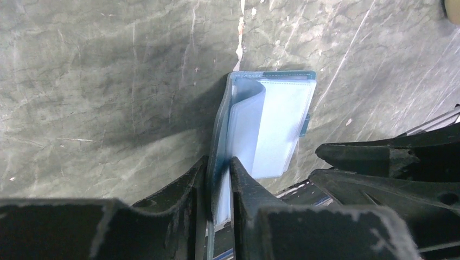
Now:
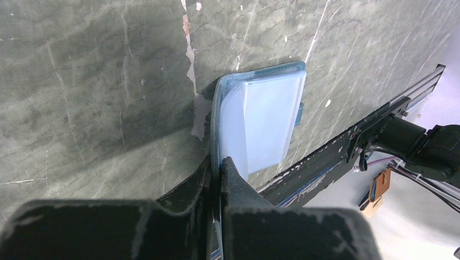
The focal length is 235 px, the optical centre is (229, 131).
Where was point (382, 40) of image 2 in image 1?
[405, 70]
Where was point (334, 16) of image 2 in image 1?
[364, 39]
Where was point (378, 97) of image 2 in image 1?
[397, 125]
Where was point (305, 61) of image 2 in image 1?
[334, 77]
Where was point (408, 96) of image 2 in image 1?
[426, 130]
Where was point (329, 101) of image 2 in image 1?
[350, 119]
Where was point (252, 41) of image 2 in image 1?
[291, 50]
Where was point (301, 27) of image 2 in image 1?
[335, 45]
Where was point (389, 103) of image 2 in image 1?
[406, 134]
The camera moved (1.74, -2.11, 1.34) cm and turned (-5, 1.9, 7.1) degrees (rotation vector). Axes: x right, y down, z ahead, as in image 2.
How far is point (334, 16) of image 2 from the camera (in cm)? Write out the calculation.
Match in image 1: (364, 39)
Lens distortion: small
With the camera's turn undone = (364, 39) rotated by (5, -1.9, -7.1) degrees = (345, 0)
Shift in y = 0 - 16 = -16 px
Pixels from centre = 0 - 131 = -131 px
Depth = (focal length * move down - pixels from centre * move ahead) / shift = (235 * (-2.11) - (-131) * 1.34) / (-16) = (-495.85 - (-175.54)) / (-16) = -320.31 / (-16) = 20.0 cm
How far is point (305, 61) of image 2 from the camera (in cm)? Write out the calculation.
Match in image 1: (334, 77)
Lens distortion: small
With the camera's turn undone = (334, 77) rotated by (5, -1.9, -7.1) degrees = (319, 43)
Shift in y = 43 - 61 = -18 px
Pixels from centre = 43 - 131 = -88 px
Depth = (focal length * move down - pixels from centre * move ahead) / shift = (235 * (-2.11) - (-88) * 1.34) / (-18) = (-495.85 - (-117.92)) / (-18) = -377.93 / (-18) = 21.0 cm
